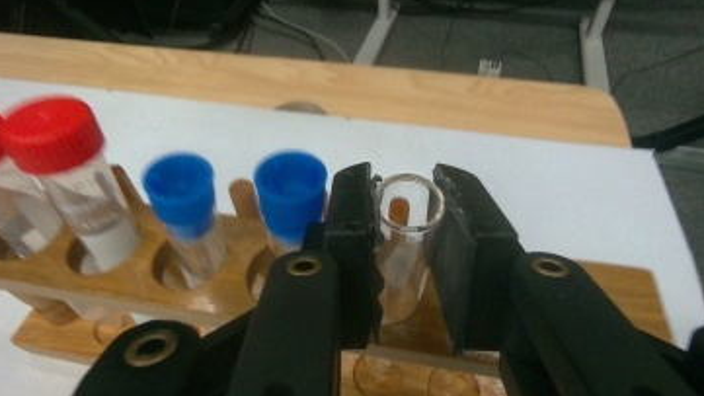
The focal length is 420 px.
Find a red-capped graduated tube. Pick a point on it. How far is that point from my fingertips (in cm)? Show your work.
Where the fingertips would meet: at (393, 211), depth ≈ 11.2 cm
Red-capped graduated tube: at (51, 133), depth ≈ 10.1 cm
Forward = object depth − fingertip depth = 10.1 − 11.2 = -1.1 cm
Right of the fingertips ≈ -8.3 cm
Down from the fingertips ≈ -1.9 cm
Distance = √(forward² + right² + down²) = √((-1.1)² + (-8.3)² + (-1.9)²) = 8.6 cm
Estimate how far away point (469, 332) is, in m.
0.08
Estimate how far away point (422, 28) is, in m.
1.60
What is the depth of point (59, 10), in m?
1.31
